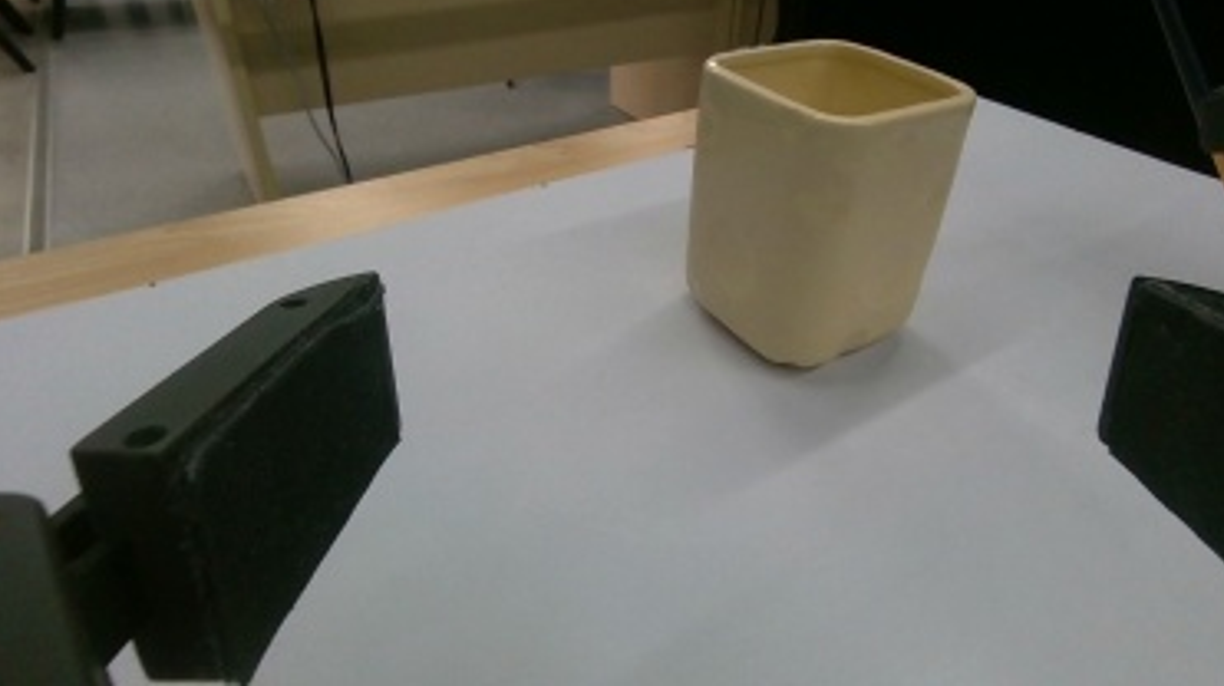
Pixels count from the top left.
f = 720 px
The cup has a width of 100 mm.
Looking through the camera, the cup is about 246 mm away.
